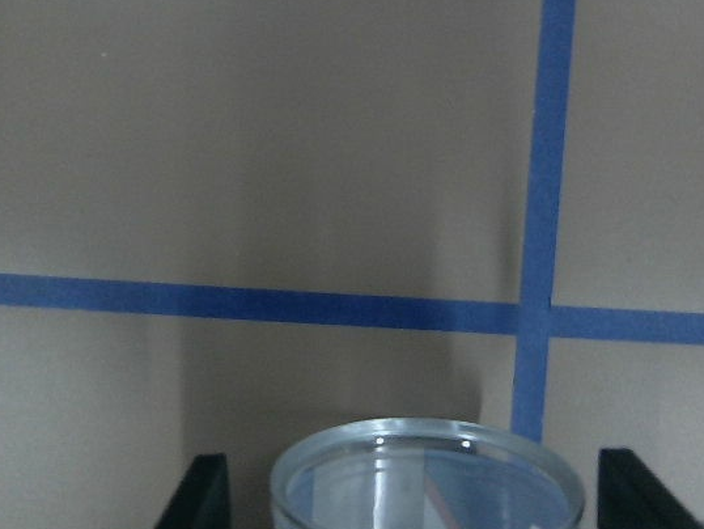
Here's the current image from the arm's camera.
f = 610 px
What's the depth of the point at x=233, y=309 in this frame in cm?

19.5 cm.

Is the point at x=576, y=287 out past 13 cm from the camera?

Yes.

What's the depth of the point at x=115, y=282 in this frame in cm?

19.5 cm.

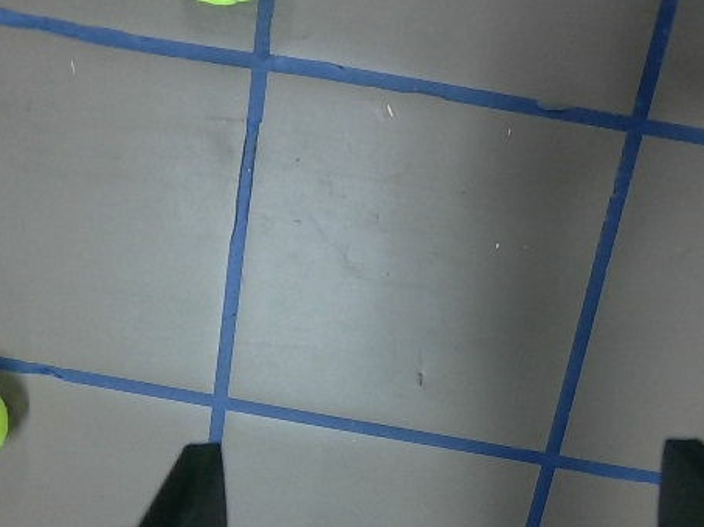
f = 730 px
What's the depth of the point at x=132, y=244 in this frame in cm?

50.0 cm.

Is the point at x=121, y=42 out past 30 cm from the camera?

Yes.

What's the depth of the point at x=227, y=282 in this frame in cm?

50.1 cm.

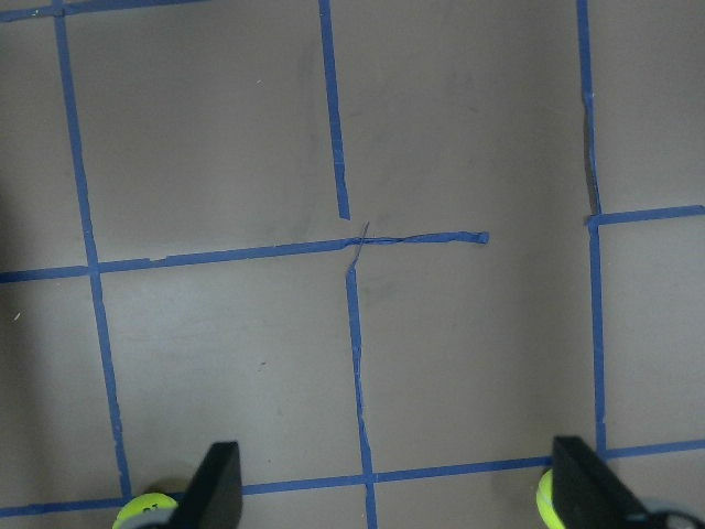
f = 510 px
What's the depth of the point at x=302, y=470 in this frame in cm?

51.9 cm.

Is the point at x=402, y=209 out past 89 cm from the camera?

No.

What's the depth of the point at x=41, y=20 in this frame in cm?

46.8 cm.

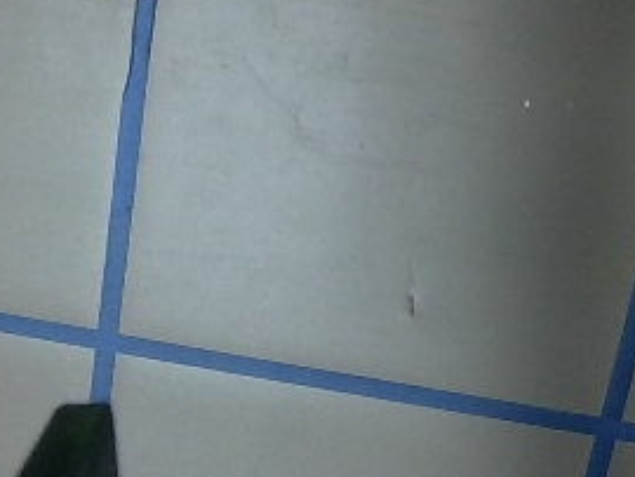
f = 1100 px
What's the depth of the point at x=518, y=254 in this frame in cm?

49.8 cm.

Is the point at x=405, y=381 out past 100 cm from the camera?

No.

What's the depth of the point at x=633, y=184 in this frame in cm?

48.2 cm.

